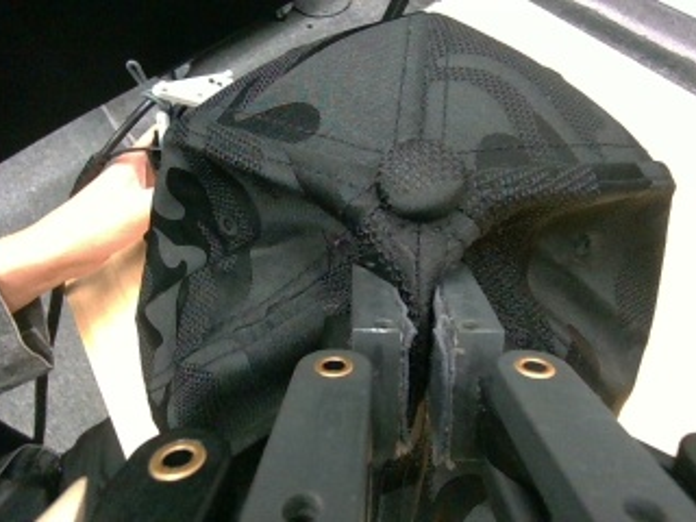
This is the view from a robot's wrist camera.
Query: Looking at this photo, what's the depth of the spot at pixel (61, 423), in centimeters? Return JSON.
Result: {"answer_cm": 103.3}
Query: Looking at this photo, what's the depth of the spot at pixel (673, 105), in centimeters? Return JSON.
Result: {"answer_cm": 44.7}
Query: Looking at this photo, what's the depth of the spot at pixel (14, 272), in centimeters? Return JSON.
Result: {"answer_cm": 35.4}
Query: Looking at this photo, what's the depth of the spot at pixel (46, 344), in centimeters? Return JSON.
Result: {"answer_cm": 39.8}
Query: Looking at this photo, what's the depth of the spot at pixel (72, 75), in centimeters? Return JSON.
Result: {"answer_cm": 126.9}
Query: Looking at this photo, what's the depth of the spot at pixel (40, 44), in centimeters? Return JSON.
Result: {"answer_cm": 117.1}
